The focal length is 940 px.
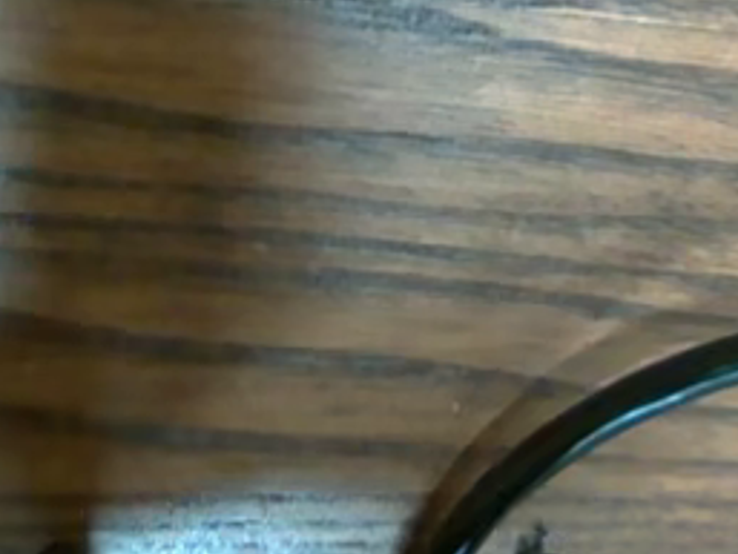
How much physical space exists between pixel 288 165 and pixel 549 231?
0.029 metres

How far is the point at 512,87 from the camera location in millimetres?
94

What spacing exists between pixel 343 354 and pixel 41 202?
34 millimetres

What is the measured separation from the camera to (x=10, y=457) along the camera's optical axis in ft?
0.303

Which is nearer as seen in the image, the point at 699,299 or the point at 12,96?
the point at 12,96

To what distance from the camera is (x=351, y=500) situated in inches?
4.03

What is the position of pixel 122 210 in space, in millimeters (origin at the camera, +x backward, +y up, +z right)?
(-89, 6, -24)

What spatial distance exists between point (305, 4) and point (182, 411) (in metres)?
0.043

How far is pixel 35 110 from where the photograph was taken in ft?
0.277

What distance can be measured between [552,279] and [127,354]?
4.5 centimetres

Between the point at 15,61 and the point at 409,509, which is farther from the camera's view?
the point at 409,509

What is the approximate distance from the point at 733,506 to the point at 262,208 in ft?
0.223

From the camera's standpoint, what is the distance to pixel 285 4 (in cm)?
8.7

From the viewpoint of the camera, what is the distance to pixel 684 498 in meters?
0.113

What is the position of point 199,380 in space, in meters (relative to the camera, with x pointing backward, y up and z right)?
(-0.095, -0.011, -0.017)

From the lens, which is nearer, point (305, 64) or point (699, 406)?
point (305, 64)

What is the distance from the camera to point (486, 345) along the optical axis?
0.332 feet

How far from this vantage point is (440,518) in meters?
0.106

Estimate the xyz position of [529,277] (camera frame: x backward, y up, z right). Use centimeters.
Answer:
(-10.0, 0.0, 1.7)

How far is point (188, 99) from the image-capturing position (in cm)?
8.7

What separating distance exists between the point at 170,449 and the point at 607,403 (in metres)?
0.048
